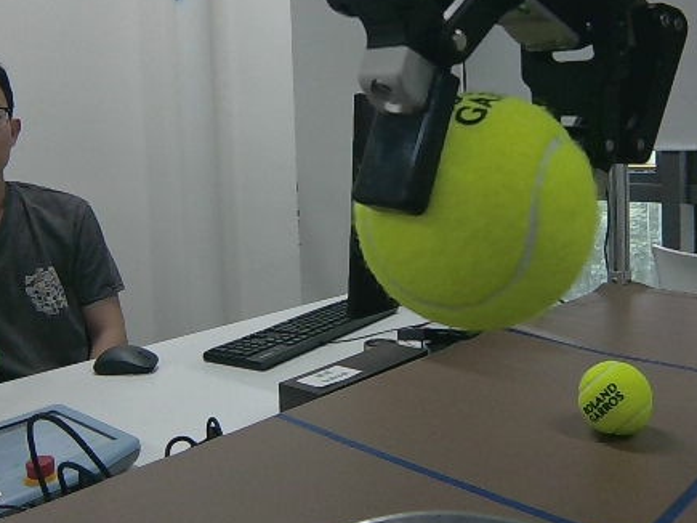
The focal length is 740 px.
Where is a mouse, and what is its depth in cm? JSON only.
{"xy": [125, 358], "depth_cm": 125.4}
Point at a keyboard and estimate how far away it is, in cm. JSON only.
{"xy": [279, 342], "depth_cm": 134.4}
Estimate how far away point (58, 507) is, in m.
0.595
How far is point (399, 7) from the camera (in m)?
0.176
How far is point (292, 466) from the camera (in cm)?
66.0
